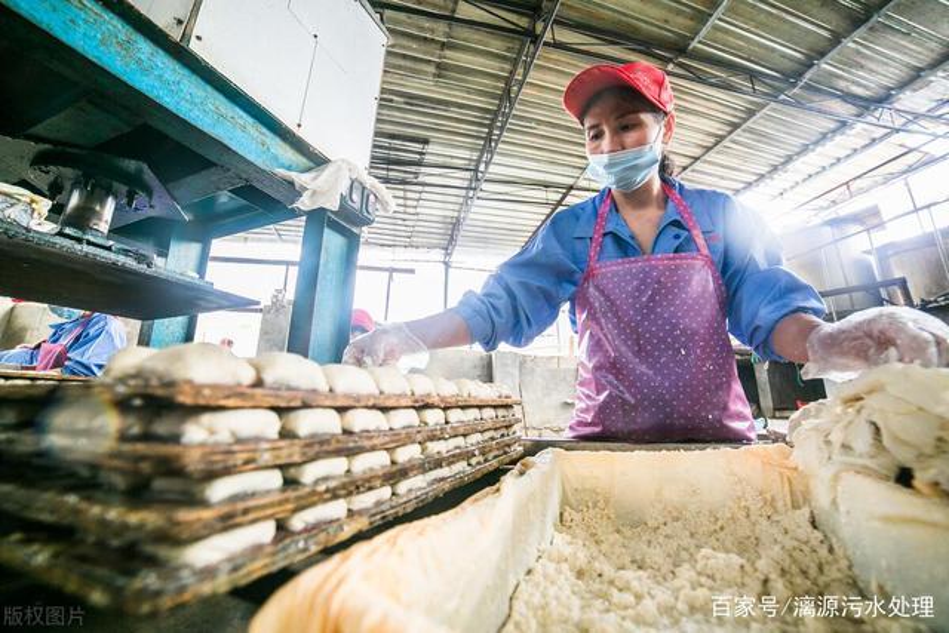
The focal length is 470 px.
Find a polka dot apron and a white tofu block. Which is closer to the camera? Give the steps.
Polka dot apron: at (656, 347), depth: about 96.0 cm
White tofu block: at (215, 546), depth: about 36.5 cm
Depths: 36.5 < 96.0
Closer to the camera: white tofu block
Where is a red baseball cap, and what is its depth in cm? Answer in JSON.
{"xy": [614, 79], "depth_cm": 95.2}
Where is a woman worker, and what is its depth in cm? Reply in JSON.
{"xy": [656, 289], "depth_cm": 96.5}
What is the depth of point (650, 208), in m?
1.083
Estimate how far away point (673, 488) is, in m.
0.711
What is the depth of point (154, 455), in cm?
35.5
